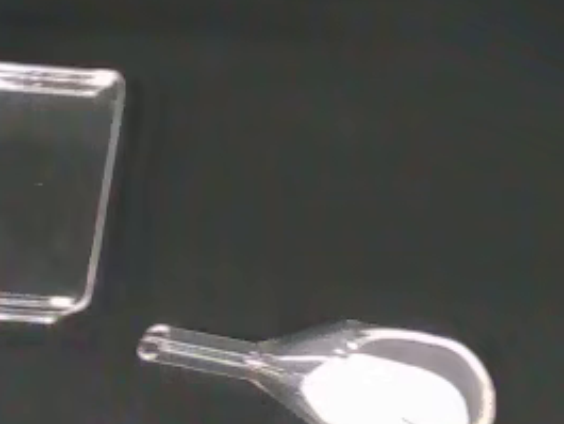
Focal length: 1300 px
How far away from the viewer does point (x=271, y=116) sit?
=> Around 18.0in
What's the z-distance of point (x=526, y=135) from the camera?
=> Around 17.9in
Please report the distance between the lens and point (x=247, y=90).
=> Around 18.2in
Give the 3D distance separating point (x=247, y=90) and point (x=526, y=135).
=> Around 3.9in
